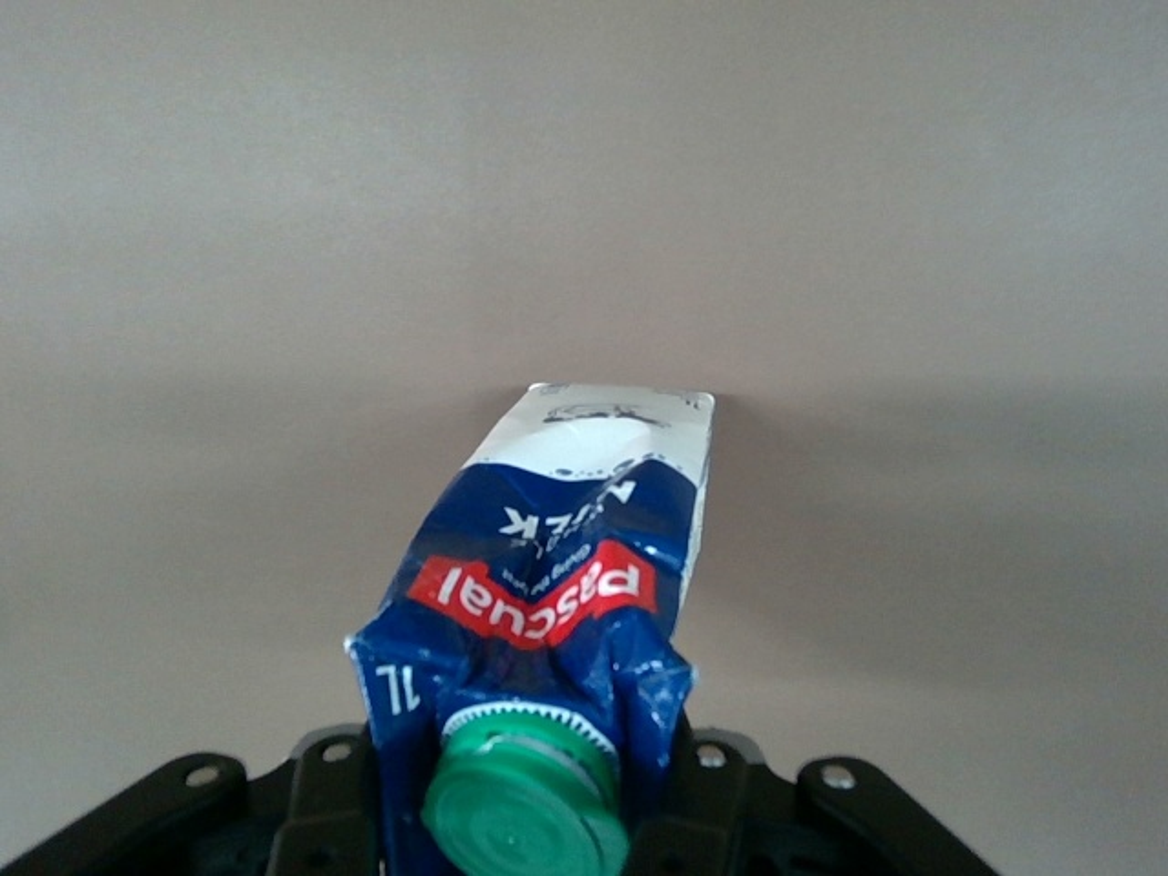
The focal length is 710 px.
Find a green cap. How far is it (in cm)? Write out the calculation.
Position in the image: (521, 798)
Edge pixels: (427, 793), (615, 793)
Size in pixels = 615 - 427 = 188 px
True size ≈ 2.9 cm
Distance = focal length · true size / size in pixels = 710 · 2.9 / 188 = 11.0 cm
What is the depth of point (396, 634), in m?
0.113
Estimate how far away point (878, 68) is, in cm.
27.2
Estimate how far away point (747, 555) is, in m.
0.326
